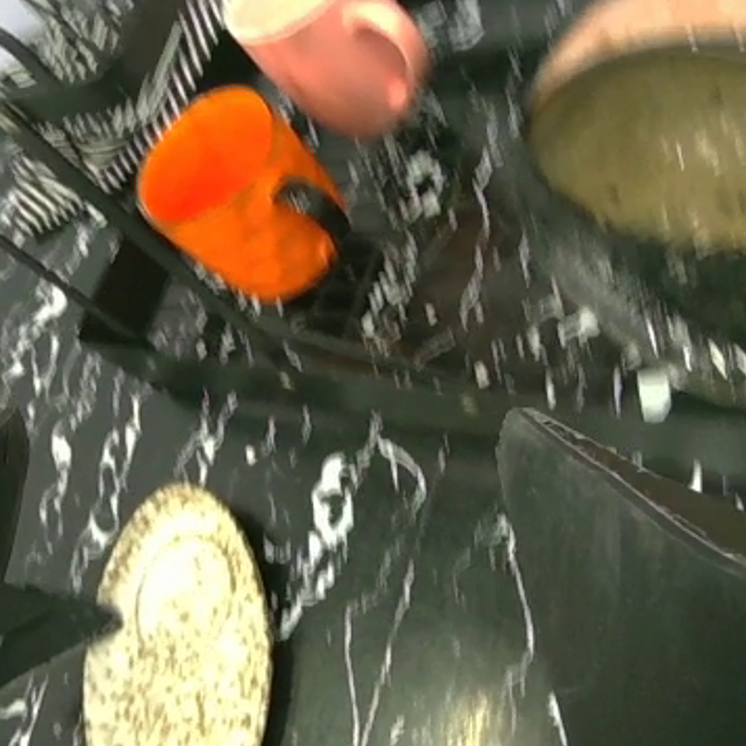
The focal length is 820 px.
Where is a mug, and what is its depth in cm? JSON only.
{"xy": [237, 193], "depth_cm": 39.2}
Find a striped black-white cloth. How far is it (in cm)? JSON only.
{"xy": [107, 141], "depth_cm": 62.3}
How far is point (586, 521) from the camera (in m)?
0.11
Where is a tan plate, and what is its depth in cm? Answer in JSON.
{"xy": [176, 688], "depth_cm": 40.4}
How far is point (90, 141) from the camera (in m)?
0.62
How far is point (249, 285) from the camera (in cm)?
45.1
